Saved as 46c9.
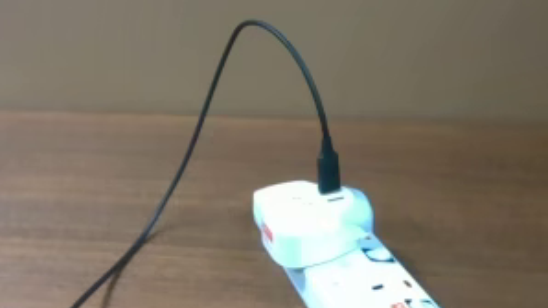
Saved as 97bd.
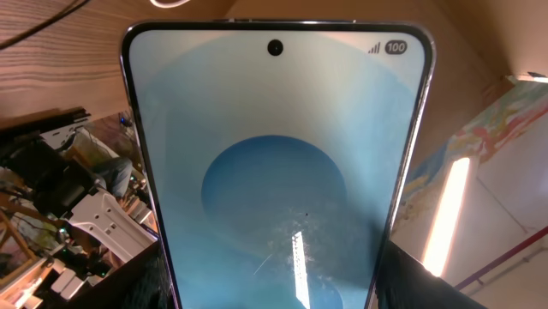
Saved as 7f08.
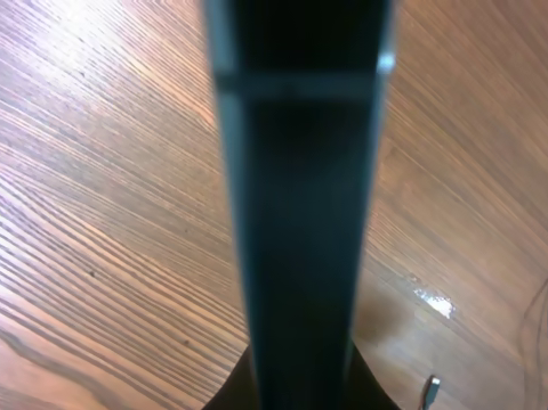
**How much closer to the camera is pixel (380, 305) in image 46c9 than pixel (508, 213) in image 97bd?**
72.1in

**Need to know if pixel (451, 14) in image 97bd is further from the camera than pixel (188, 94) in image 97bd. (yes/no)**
Yes

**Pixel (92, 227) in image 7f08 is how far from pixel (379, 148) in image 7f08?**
Approximately 10.7in

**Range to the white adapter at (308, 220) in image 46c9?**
Approximately 14.7in

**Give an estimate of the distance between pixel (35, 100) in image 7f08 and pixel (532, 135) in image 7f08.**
Approximately 19.6in

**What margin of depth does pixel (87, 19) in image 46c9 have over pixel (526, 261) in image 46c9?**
Approximately 8.4in

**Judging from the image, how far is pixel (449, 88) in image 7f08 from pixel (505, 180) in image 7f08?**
Approximately 5.1in

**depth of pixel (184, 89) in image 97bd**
Approximately 2.8in

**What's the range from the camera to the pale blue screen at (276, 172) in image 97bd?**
Approximately 3.1in

